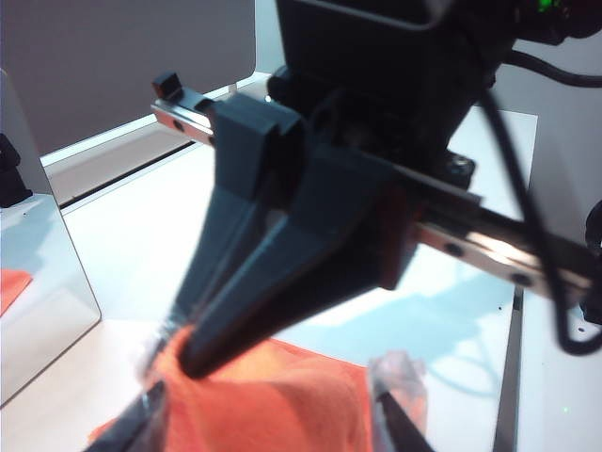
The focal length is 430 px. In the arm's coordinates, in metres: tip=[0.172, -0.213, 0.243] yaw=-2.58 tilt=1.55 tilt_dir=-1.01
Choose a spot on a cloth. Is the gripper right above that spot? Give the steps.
Cloth: at (13, 280)
Spot straight below the gripper: below the image
Offset right in the image ≈ -0.218 m
Offset up in the image ≈ 0.192 m
Image right, in the arm's axes = (cos(yaw), sin(yaw)) = (cos(-2.58), sin(-2.58)) = (-0.846, -0.533)
Image up, in the arm's axes = (-sin(yaw), cos(yaw)) = (0.533, -0.846)
Move = offset right * image right + offset up * image up = -0.218 * (-0.846, -0.533) + 0.192 * (0.533, -0.846) = (0.287, -0.046) m
Goal = tip + move = (0.172, -0.213) + (0.287, -0.046) = (0.459, -0.259) m
Length of the move = sqrt(0.287^2 + (-0.046)^2) = 0.291 m
Lined up (within 0.02 m)? 0.291 >= 0.02, so no
